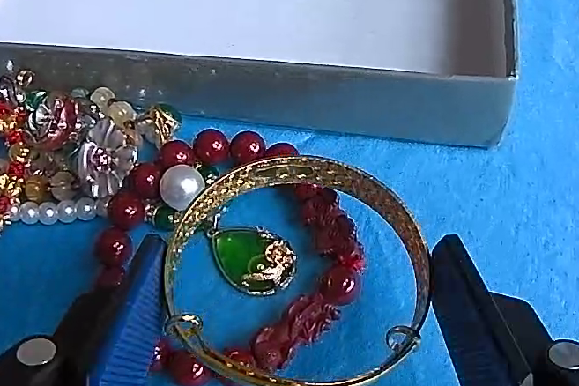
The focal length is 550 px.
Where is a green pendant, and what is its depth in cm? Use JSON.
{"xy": [249, 260], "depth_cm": 14.9}
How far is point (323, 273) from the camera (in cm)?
14.5
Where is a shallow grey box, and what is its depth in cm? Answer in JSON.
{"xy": [205, 97], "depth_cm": 18.6}
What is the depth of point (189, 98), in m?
0.188
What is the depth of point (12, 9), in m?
0.268
